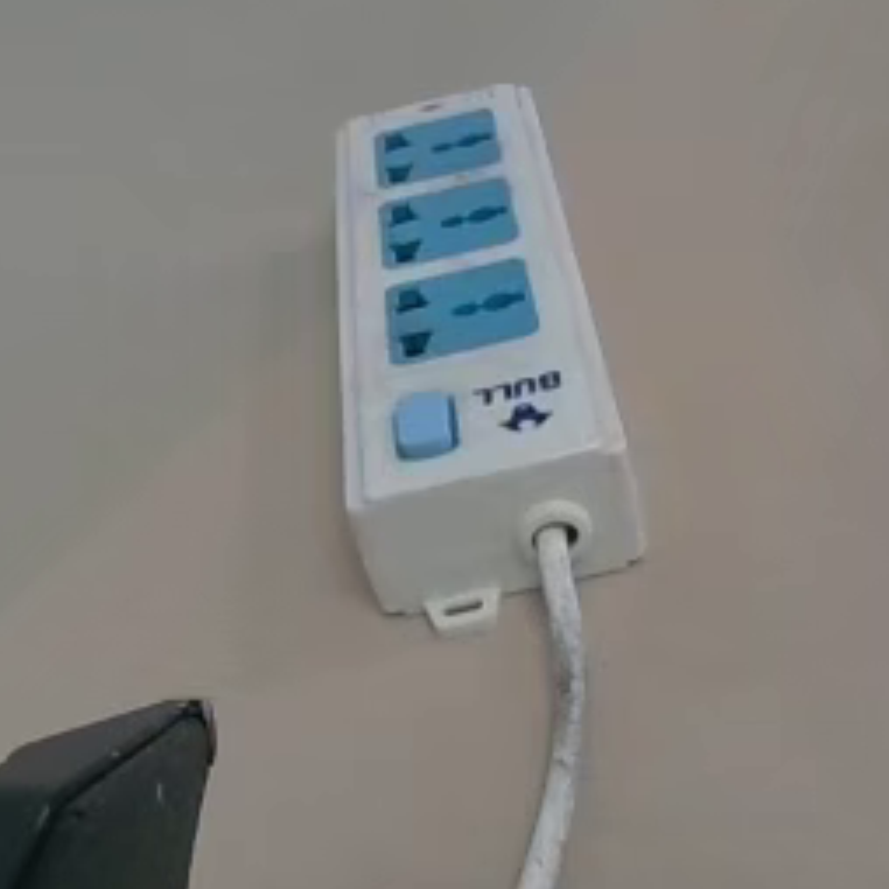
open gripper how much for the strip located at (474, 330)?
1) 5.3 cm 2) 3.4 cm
1)

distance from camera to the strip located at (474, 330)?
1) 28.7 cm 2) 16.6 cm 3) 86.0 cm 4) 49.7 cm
1)

